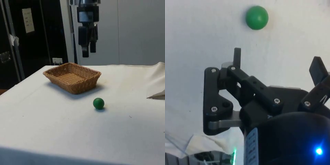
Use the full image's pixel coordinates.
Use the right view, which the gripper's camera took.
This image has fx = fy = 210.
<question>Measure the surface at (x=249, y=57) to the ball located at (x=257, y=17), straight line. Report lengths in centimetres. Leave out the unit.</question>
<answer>11.6</answer>
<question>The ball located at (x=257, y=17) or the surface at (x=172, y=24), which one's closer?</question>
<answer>ball located at (x=257, y=17)</answer>
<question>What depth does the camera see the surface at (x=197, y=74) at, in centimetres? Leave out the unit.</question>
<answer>52.4</answer>
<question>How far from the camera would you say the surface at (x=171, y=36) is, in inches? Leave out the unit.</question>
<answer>18.3</answer>
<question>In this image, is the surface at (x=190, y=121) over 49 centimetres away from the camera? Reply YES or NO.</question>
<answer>YES</answer>
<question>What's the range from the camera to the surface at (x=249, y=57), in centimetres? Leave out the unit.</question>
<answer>48.1</answer>
